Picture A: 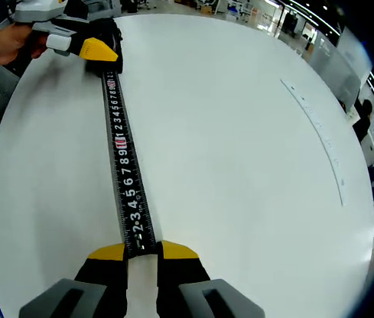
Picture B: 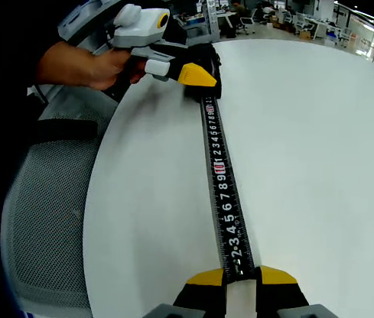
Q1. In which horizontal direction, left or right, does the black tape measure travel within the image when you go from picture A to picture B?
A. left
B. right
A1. B.

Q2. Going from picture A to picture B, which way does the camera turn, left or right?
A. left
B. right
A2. A.

